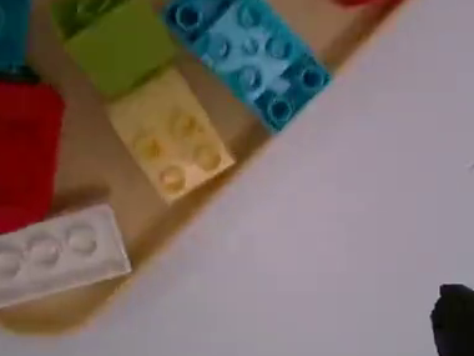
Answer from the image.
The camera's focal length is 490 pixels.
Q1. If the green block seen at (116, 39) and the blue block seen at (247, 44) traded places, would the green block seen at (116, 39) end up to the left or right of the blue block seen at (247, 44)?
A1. Right

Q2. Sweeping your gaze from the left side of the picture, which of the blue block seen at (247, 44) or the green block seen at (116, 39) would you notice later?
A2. The blue block

